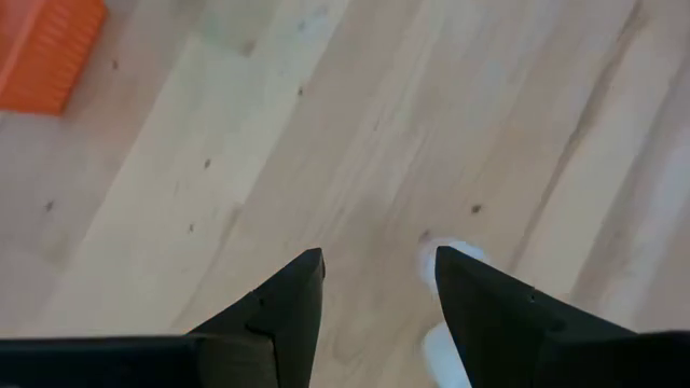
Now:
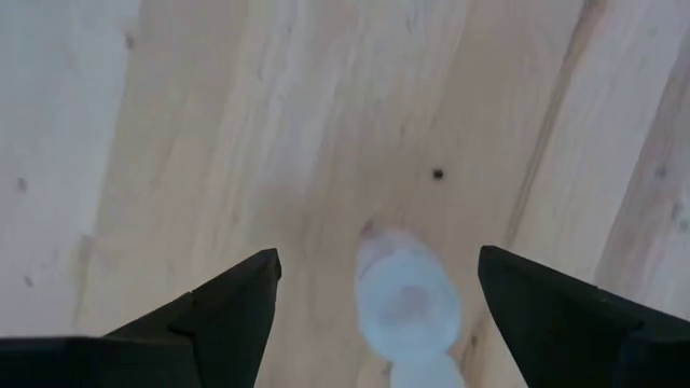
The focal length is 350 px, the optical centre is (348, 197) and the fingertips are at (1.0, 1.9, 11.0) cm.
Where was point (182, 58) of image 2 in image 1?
[330, 108]
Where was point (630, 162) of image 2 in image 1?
[599, 224]
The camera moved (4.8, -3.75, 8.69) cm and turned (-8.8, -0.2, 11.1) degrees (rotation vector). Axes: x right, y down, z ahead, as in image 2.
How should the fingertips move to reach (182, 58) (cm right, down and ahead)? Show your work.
Match in image 1: (330, 108)
Lens distortion: small
Corrected for the turn = (330, 108) rotated by (8.8, 0.2, -11.1) degrees = (307, 54)
Shift in x = 307 - 182 = 125 px
Pixels from centre = 307 - 348 = -41 px
Depth = (focal length · move right - pixels from centre · move ahead) / shift = (350 · 4.8 - (-41) · 8.69) / 125 = (1680 - (-356.29)) / 125 = 2036.29 / 125 = 16.3 cm
Right of the camera = (x - centre x) · depth / focal length = (182 - 348) · 16.3 / 350 = -7.7 cm
Down from the camera = (y - centre y) · depth / focal length = (58 - 197) · 16.3 / 350 = -6.5 cm
From the fingertips = (right, down, depth) - fingertips = (-7.7, -6.5, 16.3) - (1.0, 1.9, 11.0) = (-8.7, -8.4, 5.3) cm
If I closed now, would that point be between the fingertips? no
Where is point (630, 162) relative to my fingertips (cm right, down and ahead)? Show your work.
Match in image 1: (599, 224)
Lens distortion: small
Corrected for the turn = (599, 224) rotated by (8.8, 0.2, -11.1) degrees = (599, 121)
Shift in y = 121 - 162 = -41 px
Pixels from centre = 121 - 197 = -76 px
Depth = (focal length · move down - pixels from centre · move ahead) / shift = (350 · (-3.75) - (-76) · 8.69) / (-41) = (-1312.5 - (-660.44)) / (-41) = -652.06 / (-41) = 15.9 cm
Right of the camera ≈ 13.0 cm
Down from the camera ≈ -1.6 cm
From the fingertips = (right, down, depth) - fingertips = (13.0, -1.6, 15.9) - (1.0, 1.9, 11.0) = (12.0, -3.5, 4.9) cm
If I closed now, would that point be between the fingertips? no
